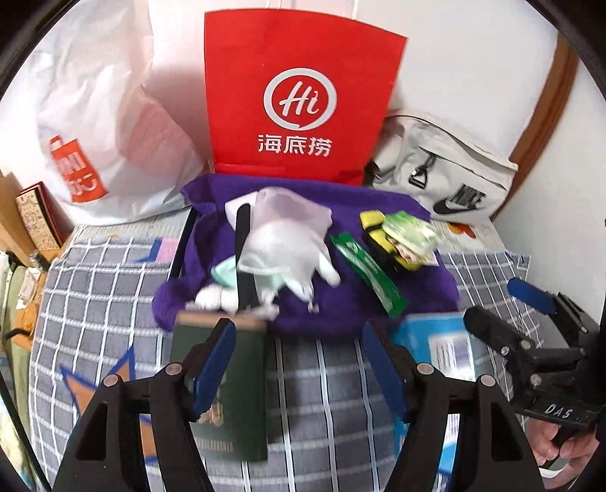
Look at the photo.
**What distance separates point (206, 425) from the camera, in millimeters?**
127 millimeters

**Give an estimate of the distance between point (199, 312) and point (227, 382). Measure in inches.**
2.5 inches

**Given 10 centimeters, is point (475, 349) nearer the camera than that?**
no

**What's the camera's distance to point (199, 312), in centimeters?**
17.7 centimeters

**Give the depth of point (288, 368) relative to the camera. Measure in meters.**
0.216 meters

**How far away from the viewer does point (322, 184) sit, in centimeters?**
32.3 centimeters

